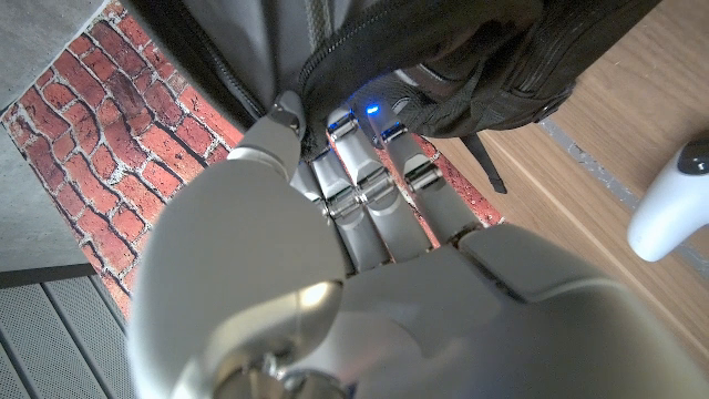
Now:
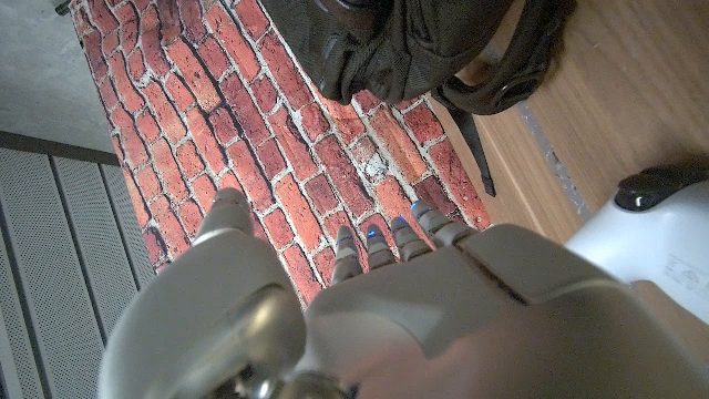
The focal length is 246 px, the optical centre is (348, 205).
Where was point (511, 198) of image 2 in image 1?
[526, 191]
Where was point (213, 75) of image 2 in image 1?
[197, 153]
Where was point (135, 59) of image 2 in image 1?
[101, 156]
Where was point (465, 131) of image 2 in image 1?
[471, 145]
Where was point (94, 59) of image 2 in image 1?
[45, 167]
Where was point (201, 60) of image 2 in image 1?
[180, 141]
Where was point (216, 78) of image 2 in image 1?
[201, 154]
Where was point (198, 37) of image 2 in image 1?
[175, 119]
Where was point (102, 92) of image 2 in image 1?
[61, 201]
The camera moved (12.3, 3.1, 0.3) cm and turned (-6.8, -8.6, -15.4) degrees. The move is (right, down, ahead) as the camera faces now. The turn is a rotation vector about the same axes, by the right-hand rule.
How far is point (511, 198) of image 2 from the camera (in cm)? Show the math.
Same point in image 1: (526, 191)
Lens distortion: small
Without the rotation = (526, 191) rotated by (6.8, 8.6, 15.4) degrees = (591, 218)
Parallax in x = 591 - 511 = 80 px
Pixels from centre = 591 - 348 = 243 px
Depth = (focal length × move right - pixels from centre × move ahead) / parallax = (246 × 12.3 - 243 × 0.3) / 80 = (3025.8 - 72.9) / 80 = 2952.9 / 80 = 36.9 cm
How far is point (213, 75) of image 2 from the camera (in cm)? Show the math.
Same point in image 1: (197, 153)
Lens distortion: small, but non-square pixels can throw off triangulation
Estimated depth ≈ 65.0 cm
